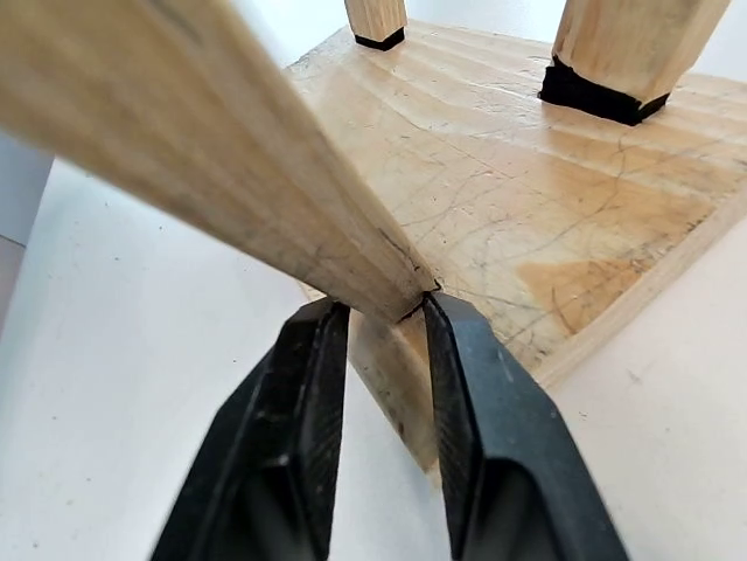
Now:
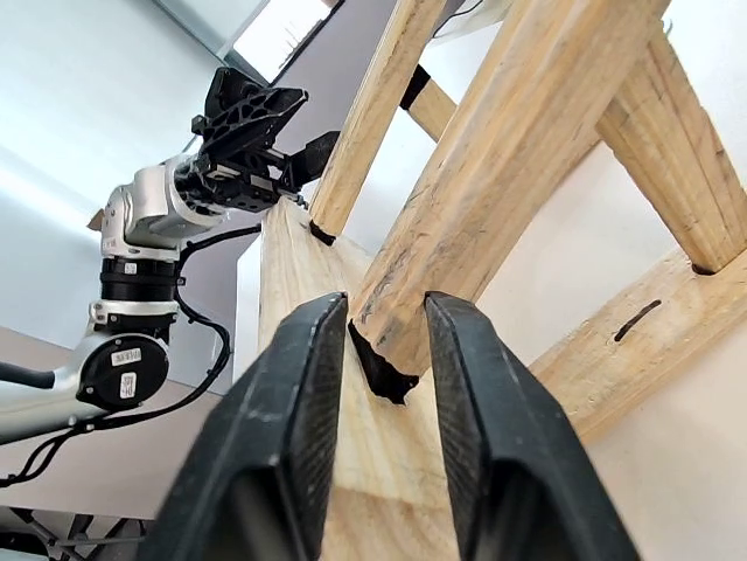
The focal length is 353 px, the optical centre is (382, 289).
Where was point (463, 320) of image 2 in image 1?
on the gripper
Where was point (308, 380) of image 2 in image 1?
on the gripper
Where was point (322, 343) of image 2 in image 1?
on the gripper
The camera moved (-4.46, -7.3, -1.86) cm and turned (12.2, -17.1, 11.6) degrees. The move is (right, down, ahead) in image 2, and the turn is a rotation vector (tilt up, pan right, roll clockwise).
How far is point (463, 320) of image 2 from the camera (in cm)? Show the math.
Match in image 1: it moves with the camera, so can't triangulate
Depth by eye ≈ 7.9 cm
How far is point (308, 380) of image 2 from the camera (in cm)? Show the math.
Match in image 1: it moves with the camera, so can't triangulate
Depth by eye ≈ 6.3 cm
